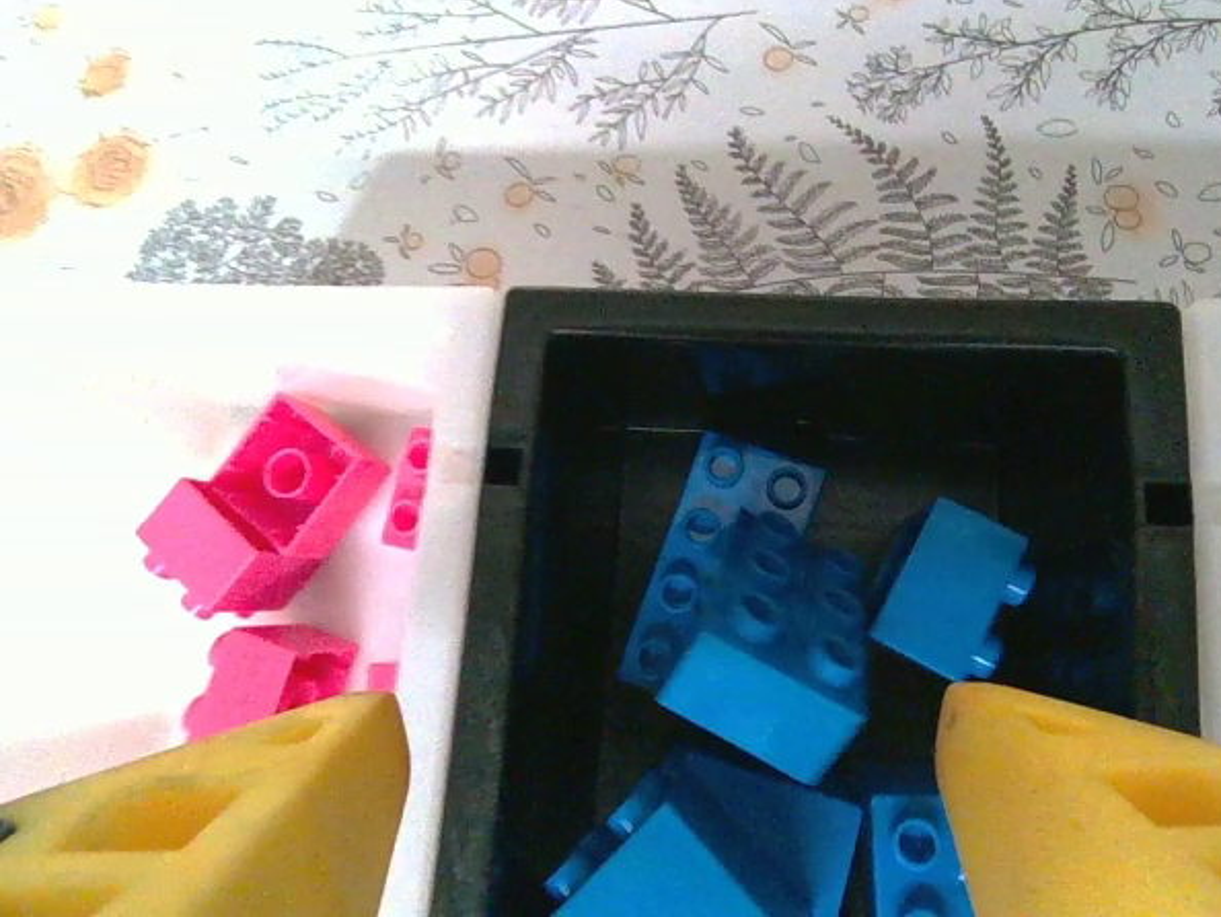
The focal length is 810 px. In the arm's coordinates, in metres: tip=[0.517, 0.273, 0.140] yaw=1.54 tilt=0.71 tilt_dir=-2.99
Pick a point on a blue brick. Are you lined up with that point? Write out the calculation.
Blue brick: pixel (769, 675)
Spot straight below the gripper: (718, 695)
Gap right in the picture ≈ 0.010 m
Gap up in the picture ≈ 0.003 m
Picture right, in the arm's axes = (cos(yaw), sin(yaw)) = (cos(1.54), sin(1.54)) = (0.031, 1.000)
Picture up, in the arm's axes = (-sin(yaw), cos(yaw)) = (-1.000, 0.031)
Move = gap right · picture right + gap up · picture up = 0.010 · (0.031, 1.000) + 0.003 · (-1.000, 0.031) = (-0.003, 0.010) m
Goal = tip + move = (0.517, 0.273) + (-0.003, 0.010) = (0.514, 0.283) m
Distance to move = √((-0.003)² + 0.010²) = 0.010 m
Lined up (within 0.02 m)? 0.010 < 0.02, so yes
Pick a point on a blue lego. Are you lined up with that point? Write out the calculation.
Blue lego: pixel (952, 568)
Spot straight below the gripper: (718, 695)
Gap right in the picture ≈ 0.046 m
Gap up in the picture ≈ 0.022 m
Picture right, in the arm's axes = (cos(yaw), sin(yaw)) = (cos(1.54), sin(1.54)) = (0.031, 1.000)
Picture up, in the arm's axes = (-sin(yaw), cos(yaw)) = (-1.000, 0.031)
Move = gap right · picture right + gap up · picture up = 0.046 · (0.031, 1.000) + 0.022 · (-1.000, 0.031) = (-0.021, 0.047) m
Goal = tip + move = (0.517, 0.273) + (-0.021, 0.047) = (0.496, 0.320) m
Distance to move = √((-0.021)² + 0.047²) = 0.051 m
Lined up (within 0.02 m)? 0.051 ≥ 0.02, so no
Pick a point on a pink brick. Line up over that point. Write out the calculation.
Pink brick: pixel (272, 669)
Spot straight below the gripper: (718, 695)
Gap right in the picture ≈ -0.109 m
Gap up in the picture ≈ 0.004 m
Picture right, in the arm's axes = (cos(yaw), sin(yaw)) = (cos(1.54), sin(1.54)) = (0.031, 1.000)
Picture up, in the arm's axes = (-sin(yaw), cos(yaw)) = (-1.000, 0.031)
Move = gap right · picture right + gap up · picture up = -0.109 · (0.031, 1.000) + 0.004 · (-1.000, 0.031) = (-0.007, -0.109) m
Goal = tip + move = (0.517, 0.273) + (-0.007, -0.109) = (0.510, 0.164) m
Distance to move = √((-0.007)² + (-0.109)²) = 0.109 m
Lined up already (within 0.02 m)? 0.109 ≥ 0.02, so no
